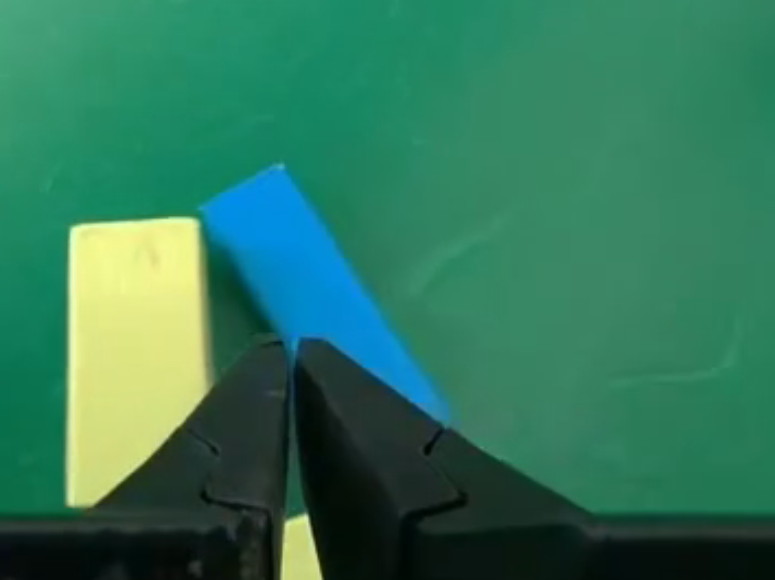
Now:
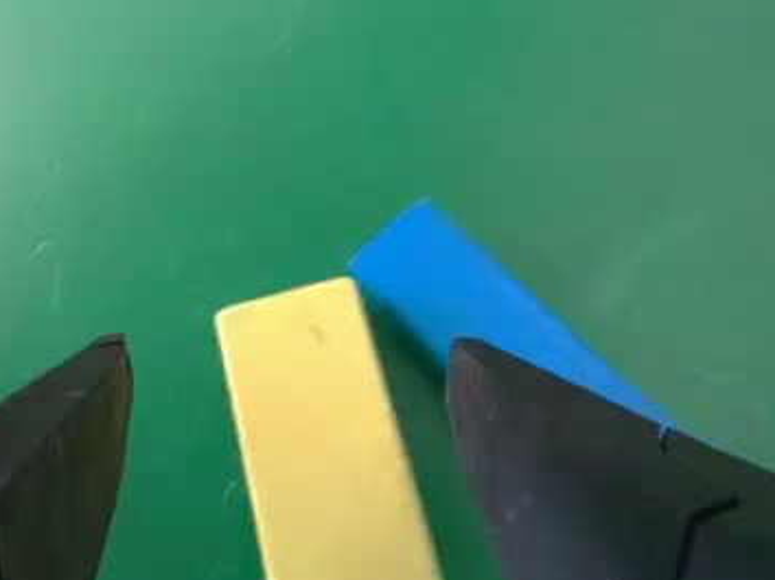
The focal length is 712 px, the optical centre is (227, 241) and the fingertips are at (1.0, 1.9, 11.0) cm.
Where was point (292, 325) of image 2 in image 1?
[135, 249]
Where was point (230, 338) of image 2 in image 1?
[79, 250]
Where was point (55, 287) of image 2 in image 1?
out of view
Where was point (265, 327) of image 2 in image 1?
[111, 246]
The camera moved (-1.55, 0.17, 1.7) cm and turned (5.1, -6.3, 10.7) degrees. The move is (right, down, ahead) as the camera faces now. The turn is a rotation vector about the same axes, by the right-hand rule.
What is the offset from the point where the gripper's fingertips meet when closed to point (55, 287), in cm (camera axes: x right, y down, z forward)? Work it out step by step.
In image 1: out of view, so can't triangulate
Depth by eye ≈ 19.1 cm
Right of the camera = (x − centre x) × depth / focal length = (55 − 227) × 19.1 / 712 = -4.6 cm
Down from the camera = (y − centre y) × depth / focal length = (287 − 241) × 19.1 / 712 = 1.2 cm
From the fingertips = (right, down, depth) − fingertips = (-4.6, 1.2, 19.1) − (1.0, 1.9, 11.0) = (-5.6, -0.7, 8.1) cm
Would the fingertips close on that exact spot? no
